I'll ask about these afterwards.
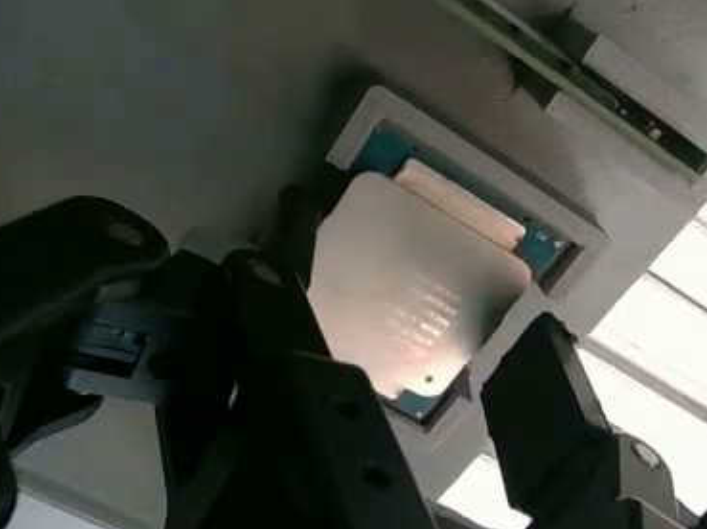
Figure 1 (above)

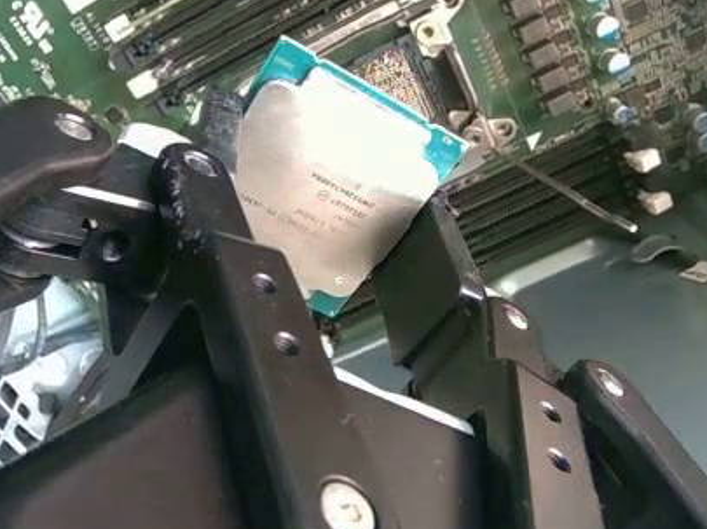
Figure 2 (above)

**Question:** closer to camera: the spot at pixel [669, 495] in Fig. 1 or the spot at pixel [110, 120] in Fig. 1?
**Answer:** The spot at pixel [669, 495] in Fig. 1

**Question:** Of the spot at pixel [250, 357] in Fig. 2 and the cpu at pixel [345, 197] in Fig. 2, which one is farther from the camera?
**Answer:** The cpu at pixel [345, 197] in Fig. 2

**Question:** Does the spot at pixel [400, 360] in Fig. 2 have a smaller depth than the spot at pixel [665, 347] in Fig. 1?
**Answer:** Yes

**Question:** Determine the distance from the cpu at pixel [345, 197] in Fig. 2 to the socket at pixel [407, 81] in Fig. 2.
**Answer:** ~0.129 m

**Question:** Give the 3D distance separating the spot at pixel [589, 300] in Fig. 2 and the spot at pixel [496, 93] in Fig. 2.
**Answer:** ~0.090 m

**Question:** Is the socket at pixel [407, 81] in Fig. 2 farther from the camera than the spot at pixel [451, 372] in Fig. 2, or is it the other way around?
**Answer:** The socket at pixel [407, 81] in Fig. 2

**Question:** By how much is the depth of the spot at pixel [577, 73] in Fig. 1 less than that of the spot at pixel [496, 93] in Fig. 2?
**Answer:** 0.137 m

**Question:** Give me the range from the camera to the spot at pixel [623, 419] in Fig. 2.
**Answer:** ~0.110 m

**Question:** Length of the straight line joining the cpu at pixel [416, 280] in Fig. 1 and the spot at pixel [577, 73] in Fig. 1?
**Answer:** ~0.049 m

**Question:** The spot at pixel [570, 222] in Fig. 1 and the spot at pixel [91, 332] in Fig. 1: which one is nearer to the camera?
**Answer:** The spot at pixel [91, 332] in Fig. 1

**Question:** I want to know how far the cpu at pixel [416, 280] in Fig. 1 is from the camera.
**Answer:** ~0.154 m

